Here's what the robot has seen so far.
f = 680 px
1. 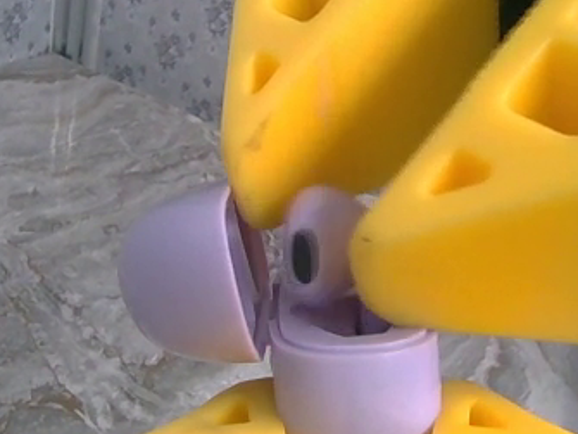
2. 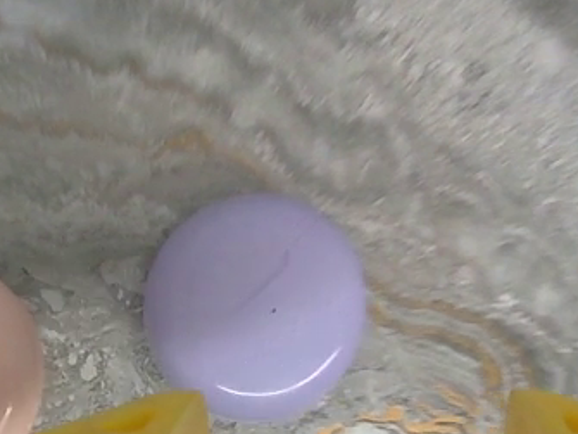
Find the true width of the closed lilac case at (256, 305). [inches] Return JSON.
{"estimate_in": 1.9}

